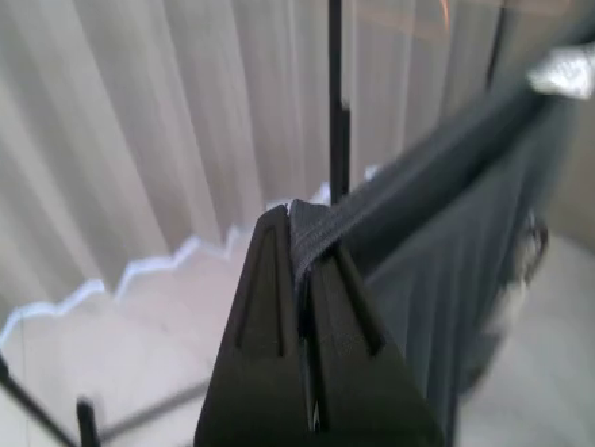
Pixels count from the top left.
* **the spot at pixel (12, 84) depth from viewpoint:** 1.0 m
* **real distance the spot at pixel (54, 275) to the spot at pixel (559, 354):** 1.5 m
* **the spot at pixel (39, 247) camera distance:** 1.3 m
* **dist the spot at pixel (348, 26) to the spot at pixel (12, 84):** 1.0 m
* **lens-to-spot at pixel (559, 354) distance:** 1.2 m
* **the spot at pixel (348, 26) distance from lens:** 1.4 m
* **sensor-to-spot at pixel (496, 65) distance:** 1.6 m
* **range to the spot at pixel (568, 255):** 1.5 m
